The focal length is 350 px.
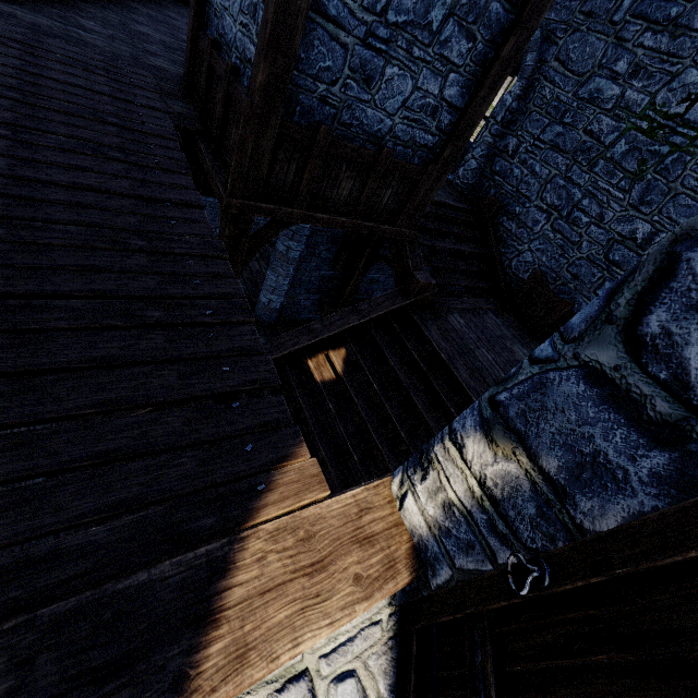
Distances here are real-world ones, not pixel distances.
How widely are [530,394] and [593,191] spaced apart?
7513 mm

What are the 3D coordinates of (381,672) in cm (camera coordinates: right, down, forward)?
(16, 164, 177)

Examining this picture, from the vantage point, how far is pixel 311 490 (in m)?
2.05

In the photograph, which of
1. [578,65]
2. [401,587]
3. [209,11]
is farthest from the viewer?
[578,65]

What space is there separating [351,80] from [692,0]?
20.3 ft

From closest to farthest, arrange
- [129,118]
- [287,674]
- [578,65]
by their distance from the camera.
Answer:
[287,674]
[129,118]
[578,65]

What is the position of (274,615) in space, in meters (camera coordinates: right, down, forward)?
(-0.34, 1.20, 1.57)

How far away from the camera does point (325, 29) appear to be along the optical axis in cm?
361

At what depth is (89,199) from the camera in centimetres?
292

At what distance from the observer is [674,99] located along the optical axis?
19.2ft

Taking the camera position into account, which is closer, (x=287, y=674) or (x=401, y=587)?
(x=287, y=674)

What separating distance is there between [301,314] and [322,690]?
26.9 feet

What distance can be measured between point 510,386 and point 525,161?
8.37m

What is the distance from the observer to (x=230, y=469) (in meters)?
1.93

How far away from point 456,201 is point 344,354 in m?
5.22

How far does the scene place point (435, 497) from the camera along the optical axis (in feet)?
6.30

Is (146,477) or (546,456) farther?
(146,477)

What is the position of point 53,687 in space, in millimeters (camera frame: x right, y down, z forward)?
(-1008, 1157, 1192)

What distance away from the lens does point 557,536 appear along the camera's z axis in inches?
55.4

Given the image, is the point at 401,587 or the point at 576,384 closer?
the point at 576,384

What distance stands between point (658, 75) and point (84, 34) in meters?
9.76

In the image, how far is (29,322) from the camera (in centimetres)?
201

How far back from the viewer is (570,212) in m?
7.21
